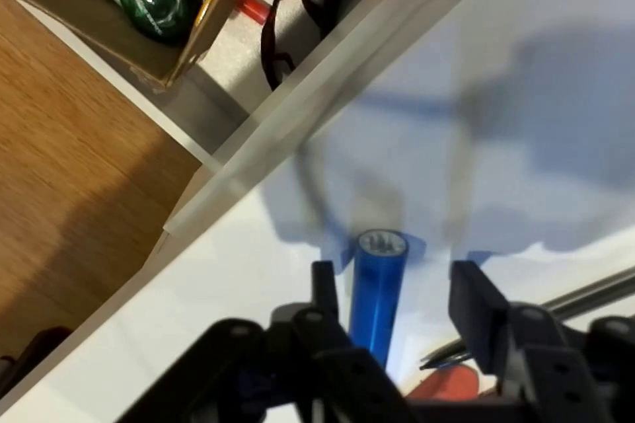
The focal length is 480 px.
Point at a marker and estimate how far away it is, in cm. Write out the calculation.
Location: (376, 297)
Edge pixels: (352, 292), (398, 301)
Size in pixels = sqrt((398 - 352)**2 + (301 - 292)**2) = 47 px
True size ~ 1.7 cm
Distance from the camera = focal length * true size / size in pixels = 480 * 1.7 / 47 = 17.4 cm
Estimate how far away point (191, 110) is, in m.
0.48
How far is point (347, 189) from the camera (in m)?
0.17
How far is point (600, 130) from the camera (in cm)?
15.2
